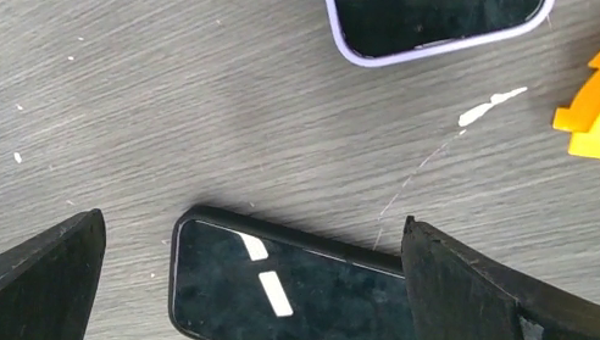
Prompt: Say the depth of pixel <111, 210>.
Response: I'd estimate 10.7 inches.

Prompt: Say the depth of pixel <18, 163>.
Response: I'd estimate 10.9 inches.

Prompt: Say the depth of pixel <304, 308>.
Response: I'd estimate 9.9 inches.

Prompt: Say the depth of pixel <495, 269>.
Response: I'd estimate 4.2 inches.

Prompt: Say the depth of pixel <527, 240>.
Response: I'd estimate 8.8 inches.

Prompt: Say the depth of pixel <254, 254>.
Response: I'd estimate 9.7 inches.

